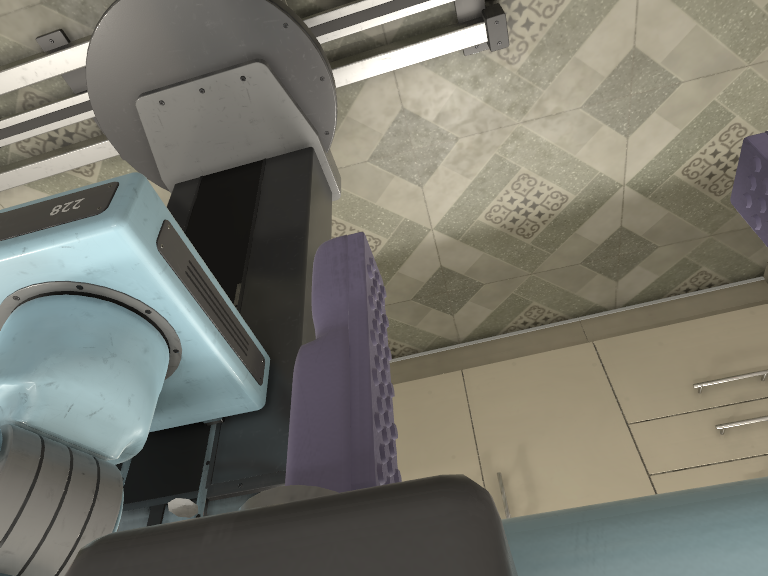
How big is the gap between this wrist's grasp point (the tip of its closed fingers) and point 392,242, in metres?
1.46

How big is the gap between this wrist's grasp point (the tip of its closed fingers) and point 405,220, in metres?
1.41

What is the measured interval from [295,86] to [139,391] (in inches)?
26.31

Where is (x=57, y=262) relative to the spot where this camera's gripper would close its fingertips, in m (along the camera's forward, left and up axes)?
(0.351, 0.275, 0.015)

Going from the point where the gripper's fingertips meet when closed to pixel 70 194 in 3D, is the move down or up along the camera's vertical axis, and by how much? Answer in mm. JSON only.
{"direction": "up", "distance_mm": 77}

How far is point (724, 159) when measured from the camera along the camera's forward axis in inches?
56.65

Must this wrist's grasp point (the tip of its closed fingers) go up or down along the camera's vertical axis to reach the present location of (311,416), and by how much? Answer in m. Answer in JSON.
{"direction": "down", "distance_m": 0.026}

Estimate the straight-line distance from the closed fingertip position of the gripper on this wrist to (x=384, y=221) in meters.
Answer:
1.41

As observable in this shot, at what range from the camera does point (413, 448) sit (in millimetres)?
1626

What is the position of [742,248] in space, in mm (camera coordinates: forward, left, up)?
(1669, -1078, 119)

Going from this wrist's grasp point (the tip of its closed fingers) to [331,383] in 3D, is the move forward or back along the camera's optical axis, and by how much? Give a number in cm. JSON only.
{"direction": "back", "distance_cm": 3.1}

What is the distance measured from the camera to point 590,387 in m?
1.60

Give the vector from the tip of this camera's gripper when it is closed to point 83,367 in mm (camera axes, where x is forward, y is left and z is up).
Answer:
(331, 242, -71)

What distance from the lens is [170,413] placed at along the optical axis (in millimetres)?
638

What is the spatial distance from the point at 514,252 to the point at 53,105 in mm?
1215

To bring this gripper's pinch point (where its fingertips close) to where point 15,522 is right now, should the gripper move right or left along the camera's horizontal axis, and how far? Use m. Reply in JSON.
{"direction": "left", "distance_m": 0.245}

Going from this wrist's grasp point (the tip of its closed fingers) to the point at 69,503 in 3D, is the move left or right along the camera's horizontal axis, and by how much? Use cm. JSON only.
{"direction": "left", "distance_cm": 22.5}

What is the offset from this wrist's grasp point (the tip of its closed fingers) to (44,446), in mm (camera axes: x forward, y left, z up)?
(295, 252, -125)

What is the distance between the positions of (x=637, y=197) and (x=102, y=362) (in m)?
1.43

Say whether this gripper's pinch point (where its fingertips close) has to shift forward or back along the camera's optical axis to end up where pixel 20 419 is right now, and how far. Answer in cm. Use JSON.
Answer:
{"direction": "forward", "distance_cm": 30.3}
